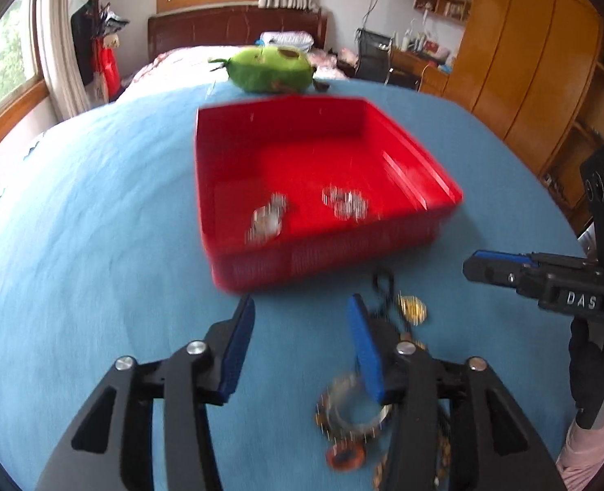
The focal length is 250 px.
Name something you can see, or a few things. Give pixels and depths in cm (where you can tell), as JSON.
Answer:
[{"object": "silver watch", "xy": [270, 217], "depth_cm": 24.5}, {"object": "green plush toy", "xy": [270, 68], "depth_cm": 39.3}, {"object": "silver beaded bangle", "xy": [351, 411]}, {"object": "red tray", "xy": [422, 168], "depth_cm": 26.7}, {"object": "orange ring", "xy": [345, 458]}, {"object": "blue cloth", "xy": [96, 217], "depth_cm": 22.6}]

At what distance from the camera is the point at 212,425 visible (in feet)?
0.446

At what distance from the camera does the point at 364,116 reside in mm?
344

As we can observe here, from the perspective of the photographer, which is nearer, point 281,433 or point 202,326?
point 281,433

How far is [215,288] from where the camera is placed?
0.660 feet

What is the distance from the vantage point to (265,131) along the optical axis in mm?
322

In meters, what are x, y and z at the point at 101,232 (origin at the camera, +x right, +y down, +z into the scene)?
(-0.225, -0.014, 0.216)

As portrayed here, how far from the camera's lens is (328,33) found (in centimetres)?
198.3

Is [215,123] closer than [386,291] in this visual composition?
No

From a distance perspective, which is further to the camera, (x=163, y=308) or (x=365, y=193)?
(x=365, y=193)

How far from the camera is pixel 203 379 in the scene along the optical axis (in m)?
0.068

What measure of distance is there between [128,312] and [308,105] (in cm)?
33.0

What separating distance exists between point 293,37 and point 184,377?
2.480 metres

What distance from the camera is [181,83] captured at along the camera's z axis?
126.8 centimetres

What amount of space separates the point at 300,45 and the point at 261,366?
240.1cm

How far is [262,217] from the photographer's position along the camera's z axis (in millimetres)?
244

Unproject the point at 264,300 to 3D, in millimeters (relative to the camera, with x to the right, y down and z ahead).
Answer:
(-30, 45, 201)

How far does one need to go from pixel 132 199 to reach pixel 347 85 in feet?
1.818
